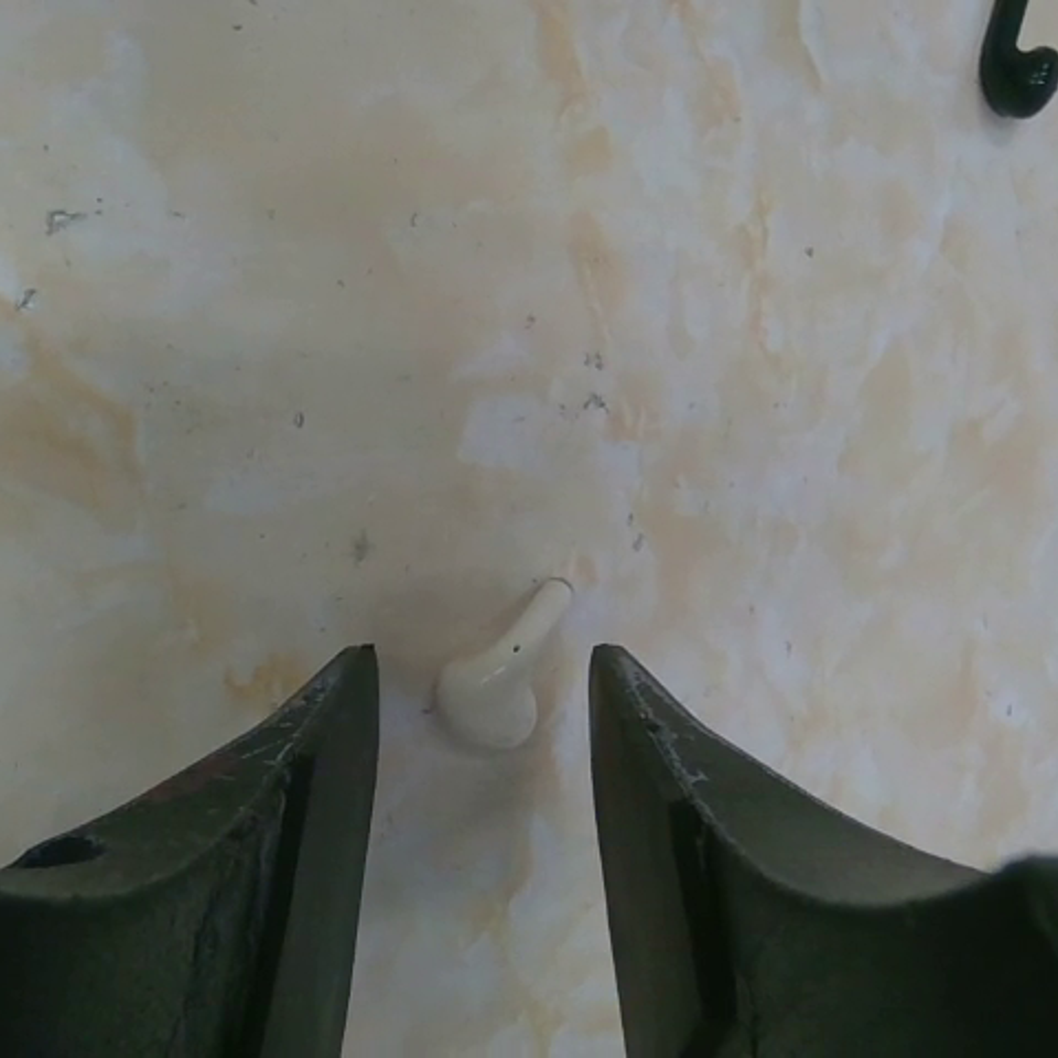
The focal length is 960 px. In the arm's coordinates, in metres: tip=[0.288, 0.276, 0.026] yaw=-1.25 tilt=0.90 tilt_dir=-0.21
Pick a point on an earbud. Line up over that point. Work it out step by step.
Earbud: pixel (1017, 71)
Going straight down, the gripper lands at: (440, 649)
Offset right in the picture ≈ 0.139 m
Offset up in the picture ≈ 0.116 m
Picture right, in the arm's axes = (cos(yaw), sin(yaw)) = (cos(-1.25), sin(-1.25)) = (0.315, -0.949)
Picture up, in the arm's axes = (-sin(yaw), cos(yaw)) = (0.949, 0.315)
Move = offset right × picture right + offset up × picture up = 0.139 × (0.315, -0.949) + 0.116 × (0.949, 0.315) = (0.154, -0.095) m
Target = tip + move = (0.288, 0.276) + (0.154, -0.095) = (0.442, 0.181) m
Distance to move = √(0.154² + (-0.095)²) = 0.181 m
Already lined up (within 0.02 m)? 0.181 ≥ 0.02, so no
